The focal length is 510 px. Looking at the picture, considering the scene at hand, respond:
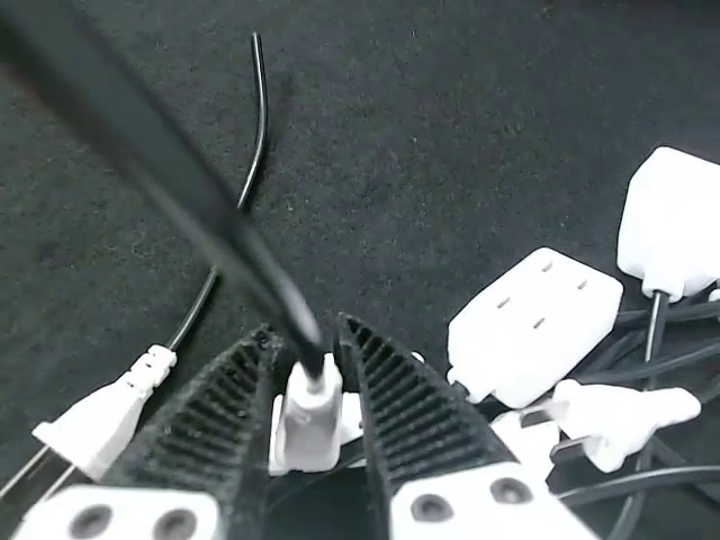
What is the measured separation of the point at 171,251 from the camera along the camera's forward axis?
0.564 ft

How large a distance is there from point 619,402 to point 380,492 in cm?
8.3

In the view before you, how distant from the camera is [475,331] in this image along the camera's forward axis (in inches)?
5.70

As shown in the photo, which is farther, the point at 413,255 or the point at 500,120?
the point at 500,120

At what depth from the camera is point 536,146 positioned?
0.203 metres

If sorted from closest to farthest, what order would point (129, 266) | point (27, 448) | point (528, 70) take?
point (27, 448), point (129, 266), point (528, 70)

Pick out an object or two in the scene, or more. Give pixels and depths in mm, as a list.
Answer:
- white plug (306,420): 113 mm

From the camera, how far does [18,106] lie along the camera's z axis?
7.77 inches

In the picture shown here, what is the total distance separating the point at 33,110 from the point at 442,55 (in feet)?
0.549

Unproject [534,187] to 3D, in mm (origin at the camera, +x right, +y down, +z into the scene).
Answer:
(68, -28, 193)

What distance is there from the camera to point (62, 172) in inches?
7.26

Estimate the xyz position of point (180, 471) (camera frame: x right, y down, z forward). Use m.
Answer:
(-0.027, 0.033, 0.081)

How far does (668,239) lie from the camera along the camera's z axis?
0.547 ft

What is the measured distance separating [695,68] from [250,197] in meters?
0.207

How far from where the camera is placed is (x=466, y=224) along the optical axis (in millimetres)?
183

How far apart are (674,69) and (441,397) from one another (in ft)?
0.701

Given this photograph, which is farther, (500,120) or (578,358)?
(500,120)

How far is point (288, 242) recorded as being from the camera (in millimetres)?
176
